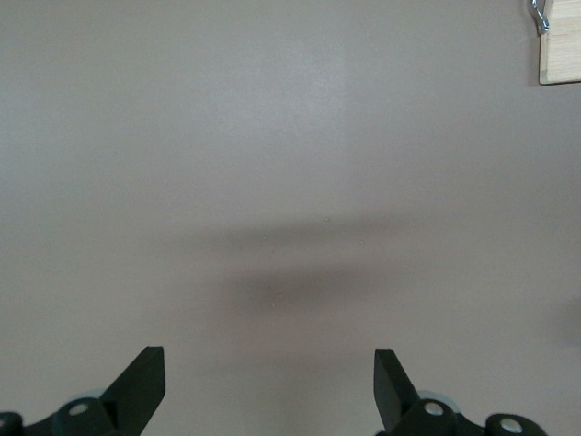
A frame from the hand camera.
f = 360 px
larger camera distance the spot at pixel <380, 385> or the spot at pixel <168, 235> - The spot at pixel <168, 235>.
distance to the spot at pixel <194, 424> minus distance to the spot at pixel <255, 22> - 4.3 in.
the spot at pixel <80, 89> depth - 18.7 in.
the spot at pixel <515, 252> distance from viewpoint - 19.7 in.
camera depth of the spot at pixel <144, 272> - 20.4 in.
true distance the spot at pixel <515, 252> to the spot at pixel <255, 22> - 18.6 in.
